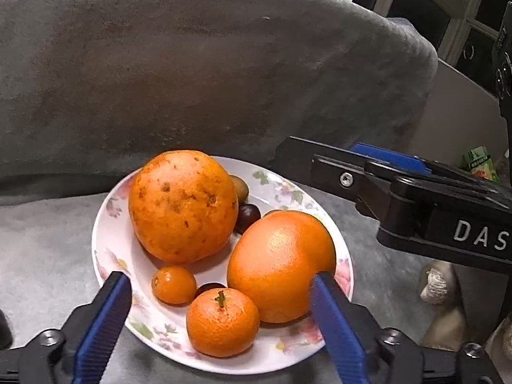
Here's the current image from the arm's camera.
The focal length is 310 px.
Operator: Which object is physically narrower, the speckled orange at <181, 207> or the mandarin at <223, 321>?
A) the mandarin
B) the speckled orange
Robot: A) the mandarin
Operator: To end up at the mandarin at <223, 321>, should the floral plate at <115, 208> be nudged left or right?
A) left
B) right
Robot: B) right
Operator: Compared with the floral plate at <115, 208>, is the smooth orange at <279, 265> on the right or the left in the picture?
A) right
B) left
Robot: A) right
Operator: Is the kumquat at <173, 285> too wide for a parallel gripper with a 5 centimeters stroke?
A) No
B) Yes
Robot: A) No
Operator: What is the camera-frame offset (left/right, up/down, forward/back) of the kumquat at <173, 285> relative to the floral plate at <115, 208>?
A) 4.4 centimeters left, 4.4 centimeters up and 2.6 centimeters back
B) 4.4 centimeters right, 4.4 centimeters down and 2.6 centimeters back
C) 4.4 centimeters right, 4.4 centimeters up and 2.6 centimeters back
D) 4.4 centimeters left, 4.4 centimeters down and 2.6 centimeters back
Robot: B) 4.4 centimeters right, 4.4 centimeters down and 2.6 centimeters back
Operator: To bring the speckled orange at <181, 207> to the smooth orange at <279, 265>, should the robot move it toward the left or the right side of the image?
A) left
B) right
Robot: B) right
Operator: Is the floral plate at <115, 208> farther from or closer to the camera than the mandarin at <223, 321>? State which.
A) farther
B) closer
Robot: A) farther
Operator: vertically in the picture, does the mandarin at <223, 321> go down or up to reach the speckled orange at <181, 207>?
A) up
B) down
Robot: A) up
